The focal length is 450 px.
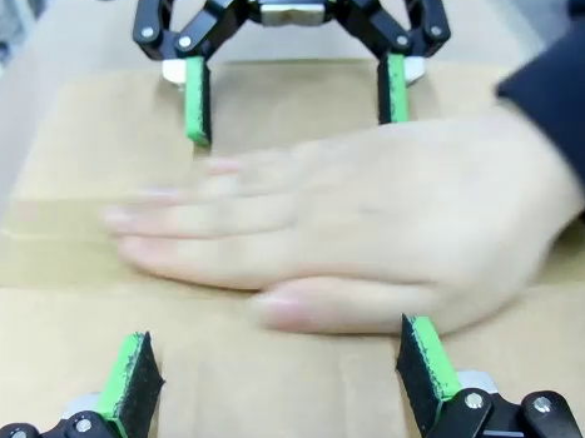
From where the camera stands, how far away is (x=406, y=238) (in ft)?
0.504

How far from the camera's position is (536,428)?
0.079 m

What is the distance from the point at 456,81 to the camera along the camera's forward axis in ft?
0.826

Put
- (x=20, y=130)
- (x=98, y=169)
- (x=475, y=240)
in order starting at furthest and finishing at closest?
(x=20, y=130)
(x=98, y=169)
(x=475, y=240)

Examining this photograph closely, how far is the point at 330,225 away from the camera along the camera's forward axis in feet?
0.543

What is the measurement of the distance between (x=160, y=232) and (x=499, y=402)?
0.141 metres

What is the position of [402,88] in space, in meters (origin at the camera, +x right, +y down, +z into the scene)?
(0.053, -0.062, 0.207)

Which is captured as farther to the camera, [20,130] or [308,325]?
[20,130]

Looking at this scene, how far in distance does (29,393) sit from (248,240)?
0.108m

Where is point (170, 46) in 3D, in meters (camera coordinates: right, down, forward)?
(-0.061, -0.088, 0.215)

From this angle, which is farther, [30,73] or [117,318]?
[30,73]

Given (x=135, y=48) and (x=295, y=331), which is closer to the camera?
(x=295, y=331)

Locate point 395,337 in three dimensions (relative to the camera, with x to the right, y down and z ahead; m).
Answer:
(0.038, 0.043, 0.162)

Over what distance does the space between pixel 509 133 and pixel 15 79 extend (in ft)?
1.636

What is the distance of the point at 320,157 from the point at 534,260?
0.095m

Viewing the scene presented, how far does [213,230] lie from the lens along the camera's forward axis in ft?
0.582

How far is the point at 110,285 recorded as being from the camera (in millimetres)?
183

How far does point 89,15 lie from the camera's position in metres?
0.510

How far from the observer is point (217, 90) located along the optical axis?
257mm

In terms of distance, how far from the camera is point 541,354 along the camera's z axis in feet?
0.500

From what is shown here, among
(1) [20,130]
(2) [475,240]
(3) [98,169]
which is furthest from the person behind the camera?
(1) [20,130]

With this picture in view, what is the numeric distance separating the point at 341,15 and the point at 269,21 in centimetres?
3.7

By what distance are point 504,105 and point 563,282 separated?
0.081 meters
